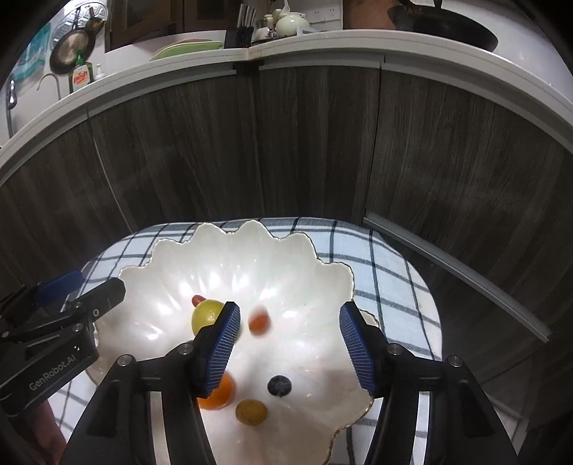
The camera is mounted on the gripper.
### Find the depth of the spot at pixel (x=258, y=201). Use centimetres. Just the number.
75.6

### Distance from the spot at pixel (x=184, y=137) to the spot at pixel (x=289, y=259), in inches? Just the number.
17.5

